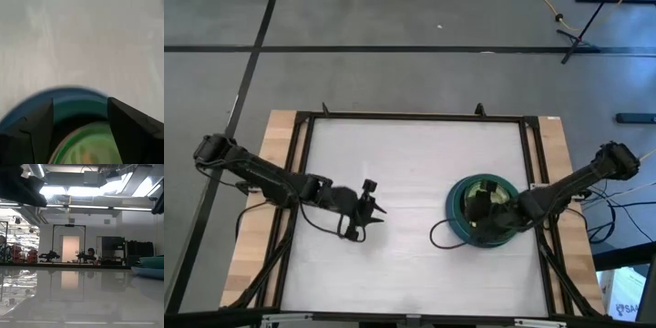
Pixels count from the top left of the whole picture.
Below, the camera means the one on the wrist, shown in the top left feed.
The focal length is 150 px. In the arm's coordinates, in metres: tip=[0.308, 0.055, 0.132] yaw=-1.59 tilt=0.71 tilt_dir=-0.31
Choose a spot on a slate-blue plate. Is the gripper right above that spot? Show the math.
Slate-blue plate: pixel (59, 94)
Spot straight below the gripper: (57, 119)
Offset right in the image ≈ 0.004 m
Offset up in the image ≈ 0.041 m
Image right, in the arm's axes = (cos(yaw), sin(yaw)) = (cos(-1.59), sin(-1.59)) = (-0.019, -1.000)
Image up, in the arm's axes = (-sin(yaw), cos(yaw)) = (1.000, -0.019)
Move = offset right × image right + offset up × image up = 0.004 × (-0.019, -1.000) + 0.041 × (1.000, -0.019) = (0.041, -0.005) m
Target = tip + move = (0.308, 0.055) + (0.041, -0.005) = (0.349, 0.050) m
Distance to move = √(0.041² + (-0.005)²) = 0.041 m
Lined up (within 0.02 m)? 0.041 ≥ 0.02, so no
